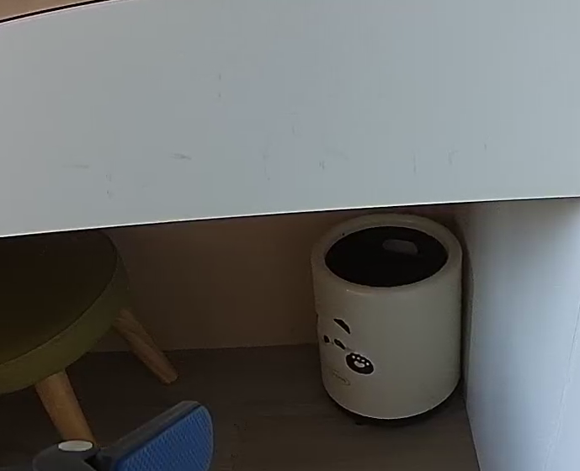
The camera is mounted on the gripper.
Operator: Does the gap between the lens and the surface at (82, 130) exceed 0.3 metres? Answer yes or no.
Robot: Yes
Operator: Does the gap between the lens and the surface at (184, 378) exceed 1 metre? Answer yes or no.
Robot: Yes
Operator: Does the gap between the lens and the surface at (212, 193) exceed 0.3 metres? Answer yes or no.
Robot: Yes
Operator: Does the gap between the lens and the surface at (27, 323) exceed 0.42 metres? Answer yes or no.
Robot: Yes
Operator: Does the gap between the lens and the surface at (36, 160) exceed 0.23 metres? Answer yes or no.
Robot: Yes
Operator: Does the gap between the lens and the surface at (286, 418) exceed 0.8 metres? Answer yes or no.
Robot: Yes
